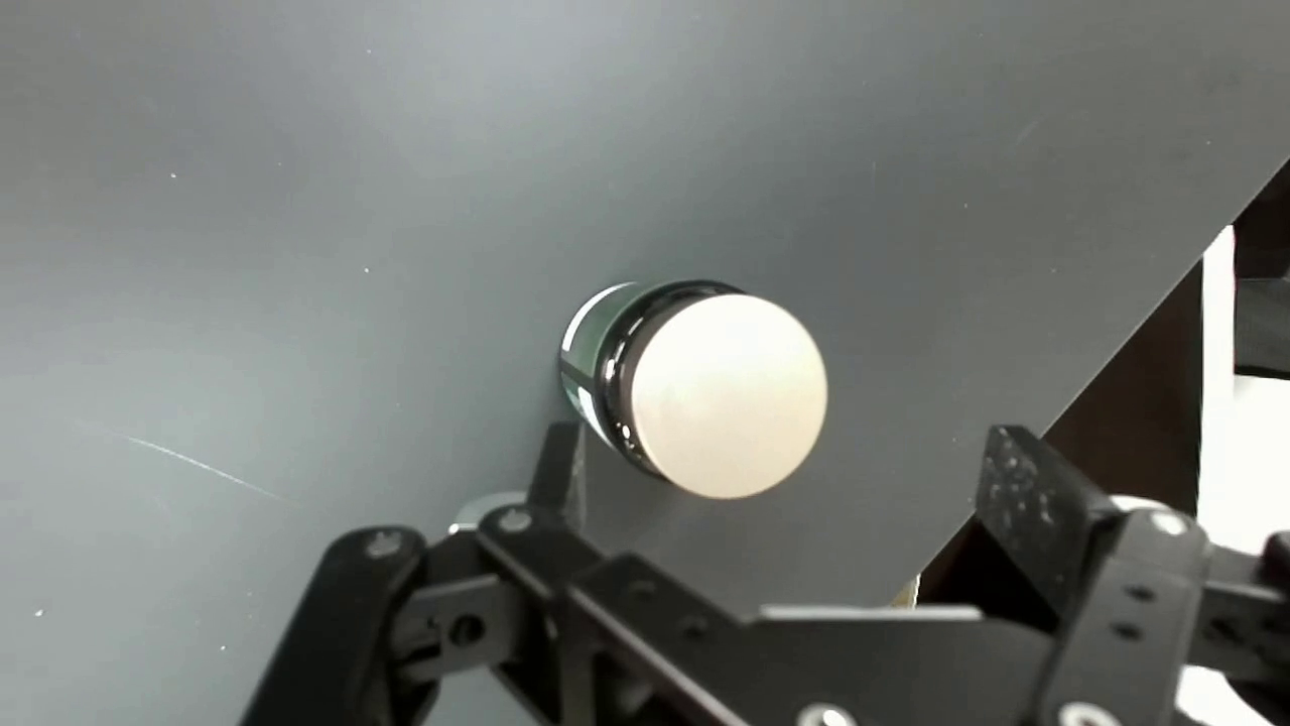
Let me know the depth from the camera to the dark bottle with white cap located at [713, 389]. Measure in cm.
19.3 cm
